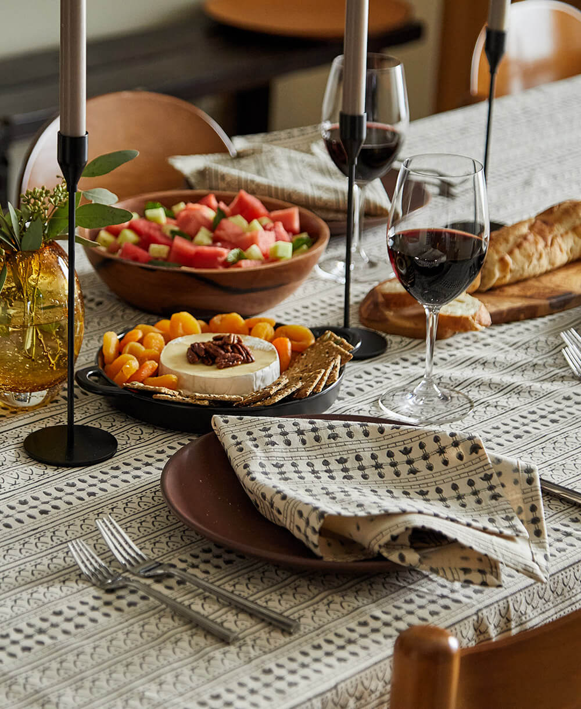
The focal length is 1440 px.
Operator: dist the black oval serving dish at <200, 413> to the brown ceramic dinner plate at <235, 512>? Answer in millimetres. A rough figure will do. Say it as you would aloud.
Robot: one hundred forty-three millimetres
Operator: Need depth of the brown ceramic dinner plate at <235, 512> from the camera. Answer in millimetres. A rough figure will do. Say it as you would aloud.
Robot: one thousand sixty-one millimetres
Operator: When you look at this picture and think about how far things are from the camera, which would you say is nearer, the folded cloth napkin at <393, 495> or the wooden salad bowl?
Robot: the folded cloth napkin
